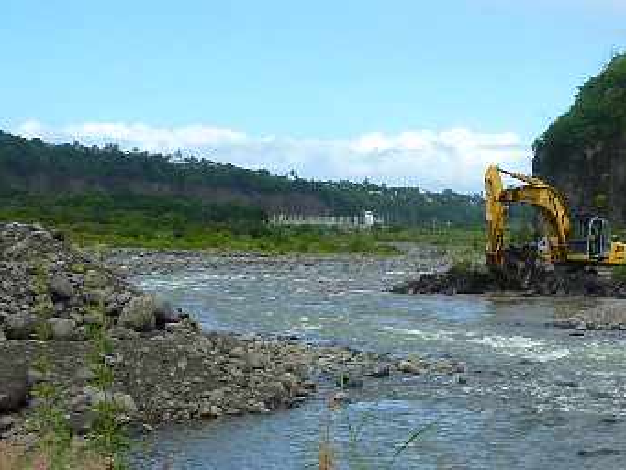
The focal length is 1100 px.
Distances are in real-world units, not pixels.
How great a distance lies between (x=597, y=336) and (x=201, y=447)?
460 inches

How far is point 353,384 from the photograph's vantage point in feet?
48.6

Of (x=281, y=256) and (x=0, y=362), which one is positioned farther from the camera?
(x=281, y=256)

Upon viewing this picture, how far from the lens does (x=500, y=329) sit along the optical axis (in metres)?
22.7

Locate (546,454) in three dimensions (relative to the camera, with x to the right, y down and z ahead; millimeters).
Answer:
(2258, 2145, 10555)

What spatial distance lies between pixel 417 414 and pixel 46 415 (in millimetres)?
6728

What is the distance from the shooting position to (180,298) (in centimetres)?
3252

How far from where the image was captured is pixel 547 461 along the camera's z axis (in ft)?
33.6

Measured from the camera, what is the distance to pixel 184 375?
13.0 metres

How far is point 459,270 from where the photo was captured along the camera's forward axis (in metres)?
35.4

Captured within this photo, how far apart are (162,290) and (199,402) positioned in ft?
77.8

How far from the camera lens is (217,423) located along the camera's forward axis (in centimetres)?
1209

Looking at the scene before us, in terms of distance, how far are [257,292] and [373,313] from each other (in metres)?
8.89

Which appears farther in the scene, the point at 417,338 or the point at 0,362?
the point at 417,338

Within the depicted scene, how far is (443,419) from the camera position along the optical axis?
12.5 meters

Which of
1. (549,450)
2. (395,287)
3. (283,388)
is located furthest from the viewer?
(395,287)

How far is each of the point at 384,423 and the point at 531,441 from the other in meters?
1.82

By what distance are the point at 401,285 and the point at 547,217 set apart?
5.67 meters

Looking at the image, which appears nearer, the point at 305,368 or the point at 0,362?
the point at 0,362

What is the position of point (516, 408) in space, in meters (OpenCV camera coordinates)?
(2.43, 2.08, 13.03)

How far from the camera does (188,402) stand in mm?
12459

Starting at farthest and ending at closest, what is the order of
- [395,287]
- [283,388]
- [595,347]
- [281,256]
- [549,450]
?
[281,256] > [395,287] > [595,347] > [283,388] > [549,450]

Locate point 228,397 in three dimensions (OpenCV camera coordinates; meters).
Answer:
(-0.92, 1.84, 12.86)
